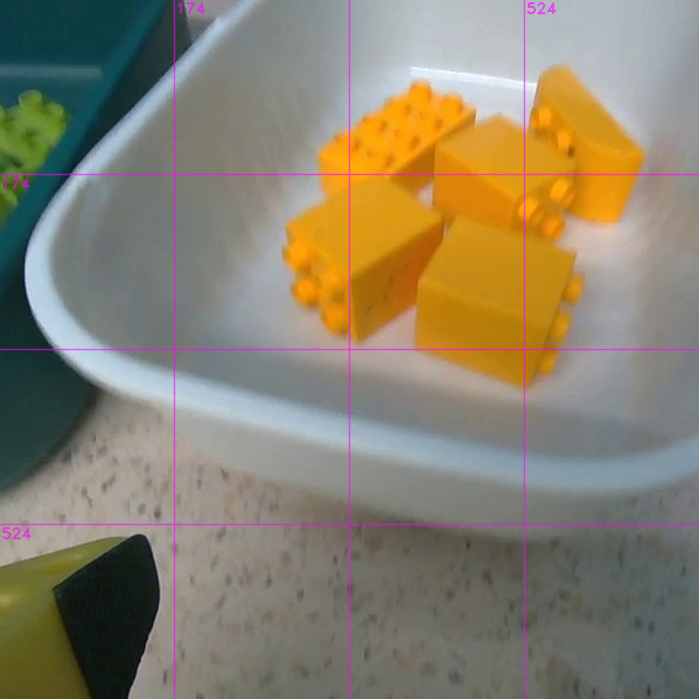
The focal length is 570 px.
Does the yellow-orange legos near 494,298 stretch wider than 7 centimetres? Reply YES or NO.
NO.
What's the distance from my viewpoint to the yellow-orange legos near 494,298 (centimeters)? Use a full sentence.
From the viewpoint of this photo, the yellow-orange legos near 494,298 is 15.6 centimetres away.
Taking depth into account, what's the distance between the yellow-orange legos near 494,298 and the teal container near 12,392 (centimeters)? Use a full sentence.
A string stretched from the yellow-orange legos near 494,298 to the teal container near 12,392 would measure 11.9 centimetres.
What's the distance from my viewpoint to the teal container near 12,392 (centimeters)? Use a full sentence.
Measured from the camera, the teal container near 12,392 is 13.0 centimetres away.
